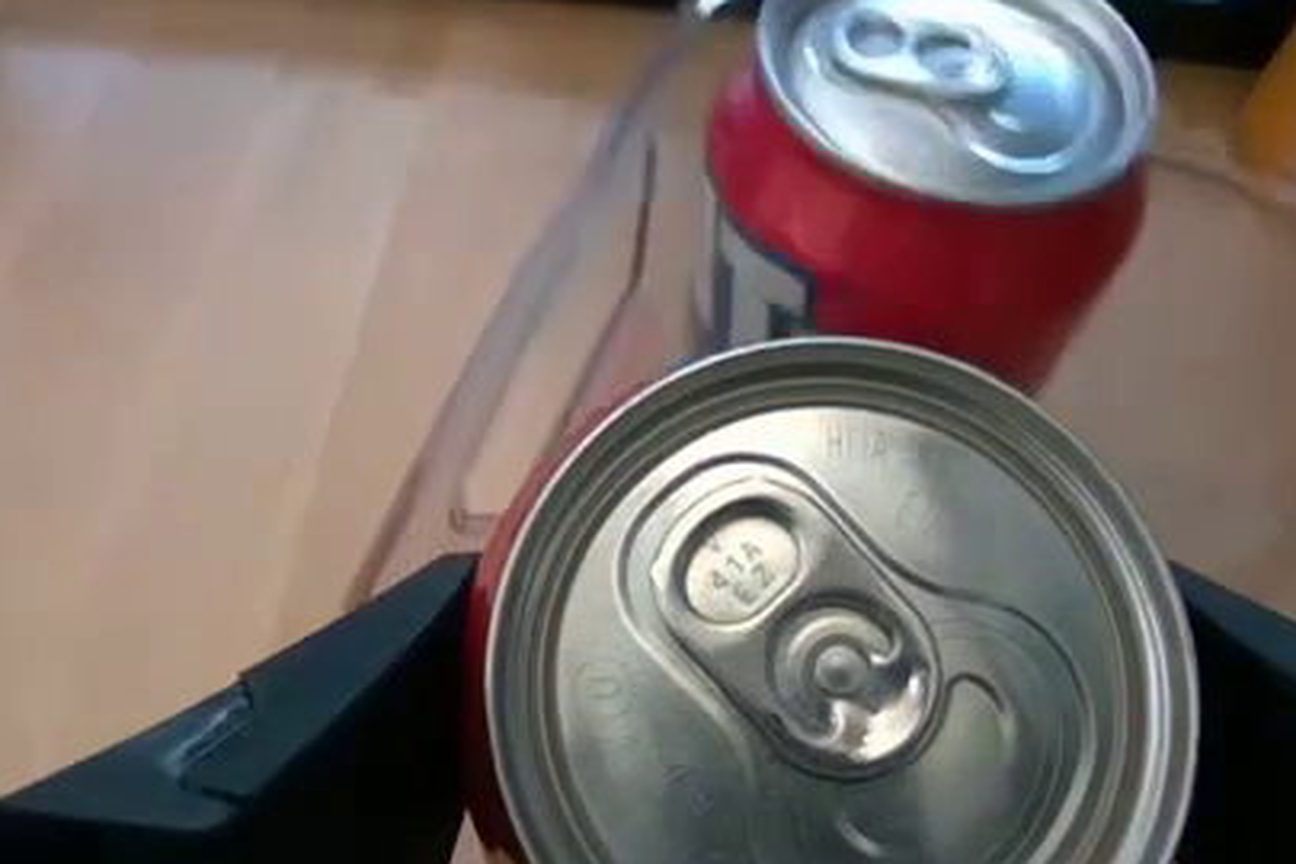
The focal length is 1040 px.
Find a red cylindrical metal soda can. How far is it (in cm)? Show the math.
Position in the image: (929, 142)
Edge pixels: (712, 125), (1144, 182)
Apparent span = √((1144 - 712)² + (182 - 125)²) = 436 px
True span ≈ 6.2 cm
Depth = focal length · true span / apparent span = 1040 · 6.2 / 436 = 14.8 cm
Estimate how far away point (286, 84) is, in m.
0.292
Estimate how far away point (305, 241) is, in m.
0.264
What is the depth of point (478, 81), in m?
0.298
